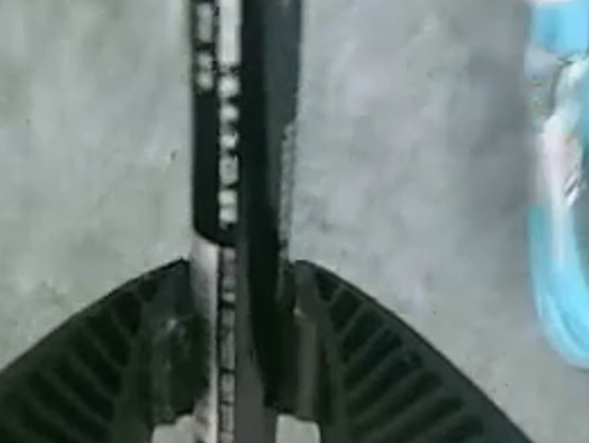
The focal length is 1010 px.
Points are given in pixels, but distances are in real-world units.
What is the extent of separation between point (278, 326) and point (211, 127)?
0.101 feet

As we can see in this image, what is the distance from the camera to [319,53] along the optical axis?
18.9 centimetres

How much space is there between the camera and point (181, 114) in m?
0.196

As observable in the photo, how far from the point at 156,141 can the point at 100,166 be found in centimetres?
1.3

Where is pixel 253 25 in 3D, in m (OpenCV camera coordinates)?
(-0.004, -0.019, 0.099)

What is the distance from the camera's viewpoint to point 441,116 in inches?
7.66

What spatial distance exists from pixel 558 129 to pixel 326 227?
50 millimetres

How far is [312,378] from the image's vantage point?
0.400 ft

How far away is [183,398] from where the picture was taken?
0.407 feet

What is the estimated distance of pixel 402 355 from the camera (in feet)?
0.374

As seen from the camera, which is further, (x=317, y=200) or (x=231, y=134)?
(x=317, y=200)

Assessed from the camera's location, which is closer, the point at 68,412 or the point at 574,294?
the point at 68,412

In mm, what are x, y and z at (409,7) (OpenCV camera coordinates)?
(21, -39, 184)

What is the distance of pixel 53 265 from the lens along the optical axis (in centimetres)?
21.3

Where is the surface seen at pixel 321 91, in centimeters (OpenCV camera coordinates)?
(0.5, -2.5, 19.3)

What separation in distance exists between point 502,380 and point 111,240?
9.0 cm

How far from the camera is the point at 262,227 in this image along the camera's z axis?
11.6 centimetres

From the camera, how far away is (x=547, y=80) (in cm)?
19.0

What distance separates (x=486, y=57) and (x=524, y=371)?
2.91 inches

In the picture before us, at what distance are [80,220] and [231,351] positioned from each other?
9.1 cm

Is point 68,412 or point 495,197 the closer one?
point 68,412
